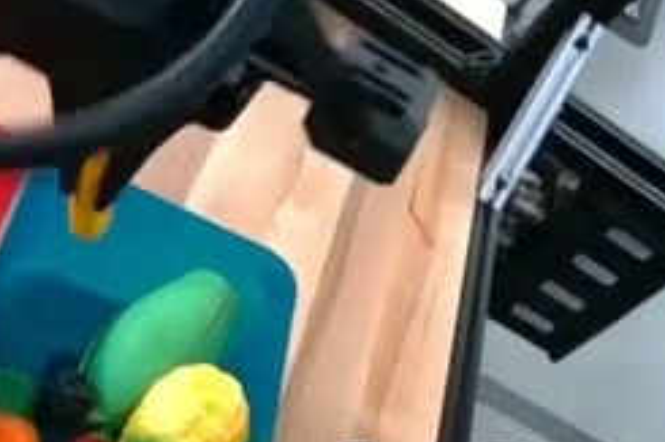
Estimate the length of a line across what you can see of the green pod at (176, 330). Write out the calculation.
Real size ≈ 7.5 cm
Opposite edges: (92, 383), (234, 294)
Size in pixels = sqrt((234 - 92)^2 + (383 - 294)^2) = 168 px
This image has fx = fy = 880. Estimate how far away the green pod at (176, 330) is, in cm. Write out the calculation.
Distance = focal length * real size / size in pixels = 880 * 7.5 / 168 = 39.3 cm
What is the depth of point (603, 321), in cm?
83.8
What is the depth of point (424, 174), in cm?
62.7
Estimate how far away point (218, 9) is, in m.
0.202
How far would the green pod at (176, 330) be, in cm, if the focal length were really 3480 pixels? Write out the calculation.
Distance = focal length * real size / size in pixels = 3480 * 7.5 / 168 = 155.4 cm
